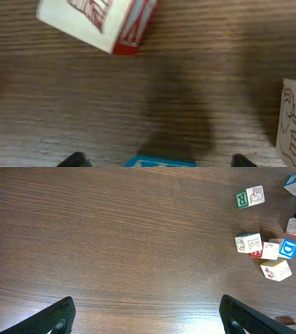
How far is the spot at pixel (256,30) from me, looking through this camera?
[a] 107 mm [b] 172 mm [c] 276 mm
a
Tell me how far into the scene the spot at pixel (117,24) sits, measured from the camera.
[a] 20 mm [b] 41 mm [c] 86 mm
c
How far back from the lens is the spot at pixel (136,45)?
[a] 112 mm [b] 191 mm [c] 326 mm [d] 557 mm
a
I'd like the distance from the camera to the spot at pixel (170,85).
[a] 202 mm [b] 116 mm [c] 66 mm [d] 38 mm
b
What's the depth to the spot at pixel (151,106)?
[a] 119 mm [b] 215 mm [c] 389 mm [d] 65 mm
a
